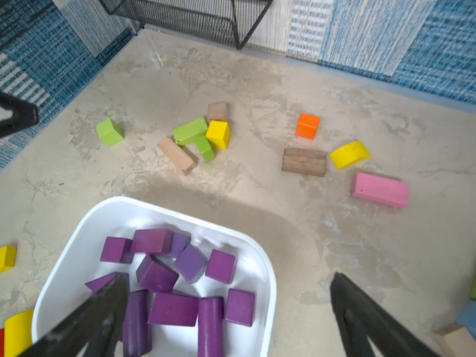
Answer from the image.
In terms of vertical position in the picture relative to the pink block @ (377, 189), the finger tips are further down.
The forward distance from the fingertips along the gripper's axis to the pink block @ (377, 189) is 16.9 centimeters.
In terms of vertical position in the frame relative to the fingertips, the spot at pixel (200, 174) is further up.
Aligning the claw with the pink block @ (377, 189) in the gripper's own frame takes 18.9 centimeters right and 5.0 centimeters down.
